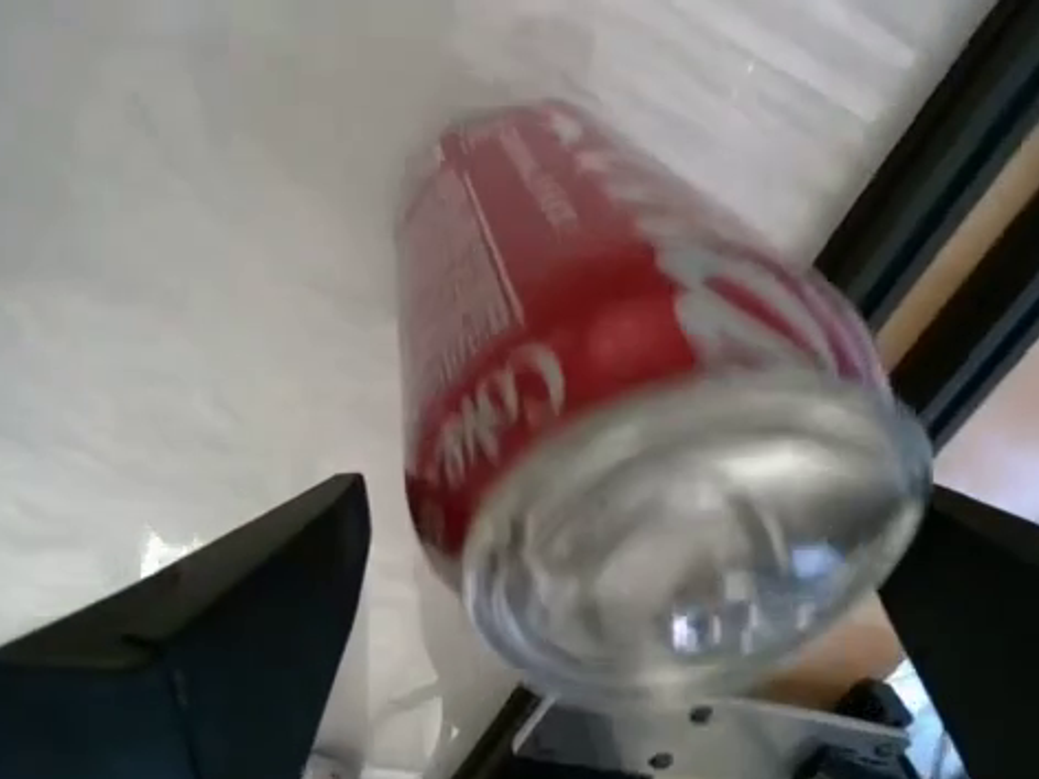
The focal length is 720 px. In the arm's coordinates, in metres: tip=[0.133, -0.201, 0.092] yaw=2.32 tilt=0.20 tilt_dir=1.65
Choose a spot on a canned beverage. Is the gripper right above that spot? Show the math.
Canned beverage: pixel (670, 454)
Spot straight below the gripper: (613, 519)
Error right in the picture ~ -0.003 m
Error up in the picture ~ 0.032 m
Picture right, in the arm's axes = (cos(yaw), sin(yaw)) = (cos(2.32), sin(2.32)) = (-0.681, 0.732)
Picture up, in the arm's axes = (-sin(yaw), cos(yaw)) = (-0.732, -0.681)
Move = error right * picture right + error up * picture up = -0.003 * (-0.681, 0.732) + 0.032 * (-0.732, -0.681) = (-0.021, -0.024) m
New position = tip + move = (0.133, -0.201) + (-0.021, -0.024) = (0.112, -0.225) m
Length of the move = sqrt((-0.021)**2 + (-0.024)**2) = 0.032 m
Lined up (within 0.02 m)? 0.032 >= 0.02, so no
